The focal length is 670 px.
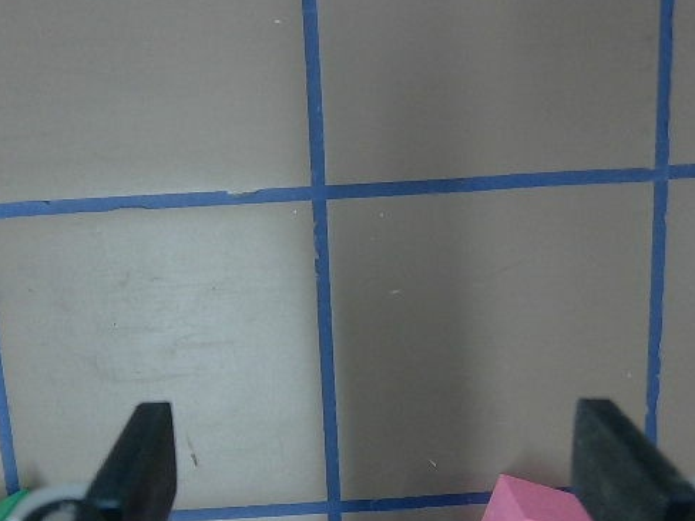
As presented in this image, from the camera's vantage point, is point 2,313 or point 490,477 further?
point 490,477

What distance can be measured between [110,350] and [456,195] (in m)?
0.27

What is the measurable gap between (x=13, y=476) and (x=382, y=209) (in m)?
0.34

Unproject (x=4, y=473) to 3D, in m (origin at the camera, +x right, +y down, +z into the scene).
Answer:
(-0.254, 0.158, 0.486)

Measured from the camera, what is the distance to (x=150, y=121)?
44.6cm

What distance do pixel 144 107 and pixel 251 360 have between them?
19.2 cm

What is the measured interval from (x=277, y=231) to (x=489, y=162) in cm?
15.4

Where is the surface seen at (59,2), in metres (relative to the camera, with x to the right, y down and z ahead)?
(-0.189, -0.170, 0.429)

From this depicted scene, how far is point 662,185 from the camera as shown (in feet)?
1.55

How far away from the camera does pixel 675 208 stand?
47.6 centimetres

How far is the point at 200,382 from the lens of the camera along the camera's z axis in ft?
1.58

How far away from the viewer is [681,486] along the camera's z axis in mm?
110

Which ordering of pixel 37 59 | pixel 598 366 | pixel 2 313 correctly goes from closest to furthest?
1. pixel 37 59
2. pixel 2 313
3. pixel 598 366

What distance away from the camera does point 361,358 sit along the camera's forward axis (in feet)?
1.59

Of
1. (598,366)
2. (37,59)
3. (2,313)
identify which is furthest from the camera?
(598,366)

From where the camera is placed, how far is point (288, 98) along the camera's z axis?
1.471 ft

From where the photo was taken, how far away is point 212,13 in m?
0.44

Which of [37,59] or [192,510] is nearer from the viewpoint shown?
[37,59]

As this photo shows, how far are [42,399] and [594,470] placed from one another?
1.447ft

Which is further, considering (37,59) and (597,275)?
(597,275)

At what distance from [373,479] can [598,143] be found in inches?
11.47

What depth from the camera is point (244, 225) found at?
18.19 inches

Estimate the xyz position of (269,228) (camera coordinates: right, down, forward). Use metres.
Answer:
(-0.054, -0.022, 0.463)
